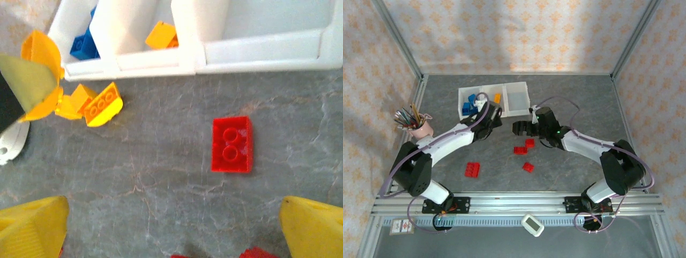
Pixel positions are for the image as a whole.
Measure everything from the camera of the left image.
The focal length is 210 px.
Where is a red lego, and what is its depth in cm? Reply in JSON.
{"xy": [231, 144], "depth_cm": 18.2}
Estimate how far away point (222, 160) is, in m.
0.18
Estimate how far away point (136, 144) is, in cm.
26.5
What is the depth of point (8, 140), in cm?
37.8
